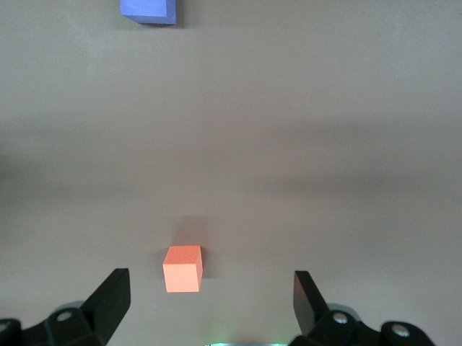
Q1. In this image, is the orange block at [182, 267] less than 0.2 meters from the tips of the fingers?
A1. No.

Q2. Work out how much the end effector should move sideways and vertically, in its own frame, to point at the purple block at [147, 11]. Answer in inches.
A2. 3.9 inches left / 9.7 inches up.

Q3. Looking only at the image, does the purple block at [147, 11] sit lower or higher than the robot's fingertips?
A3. Higher.

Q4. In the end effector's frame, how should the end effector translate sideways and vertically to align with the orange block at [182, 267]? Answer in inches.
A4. 3.0 inches left / 5.8 inches down.

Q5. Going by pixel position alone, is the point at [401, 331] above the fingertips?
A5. No.

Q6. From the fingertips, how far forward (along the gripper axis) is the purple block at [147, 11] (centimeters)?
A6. About 22.7 centimeters.

